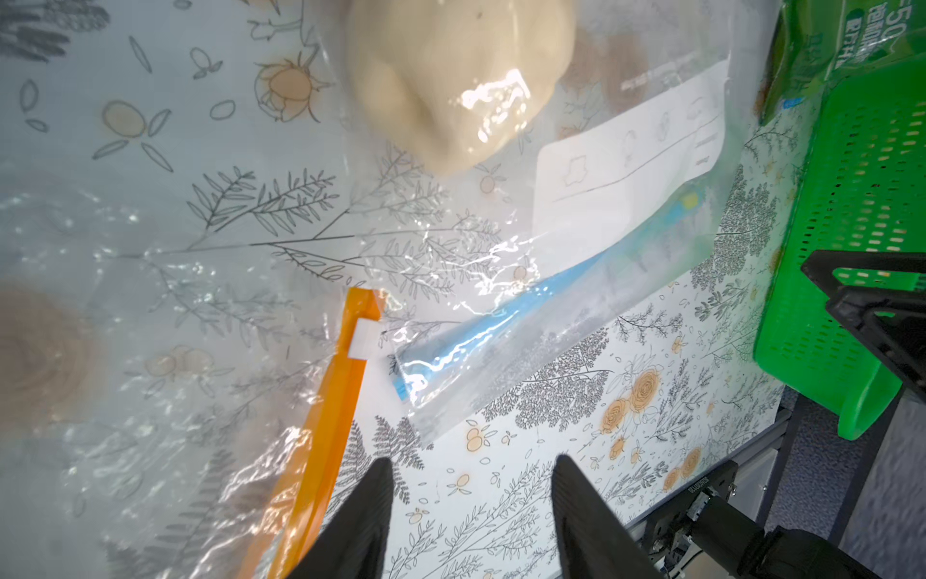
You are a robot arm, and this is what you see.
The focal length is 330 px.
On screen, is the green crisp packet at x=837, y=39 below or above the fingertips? above
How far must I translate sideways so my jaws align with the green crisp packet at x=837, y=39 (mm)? 250 mm right
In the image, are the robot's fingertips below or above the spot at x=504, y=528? above
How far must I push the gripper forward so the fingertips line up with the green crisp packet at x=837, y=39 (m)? 0.204 m
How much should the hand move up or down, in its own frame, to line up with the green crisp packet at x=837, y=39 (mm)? 129 mm up
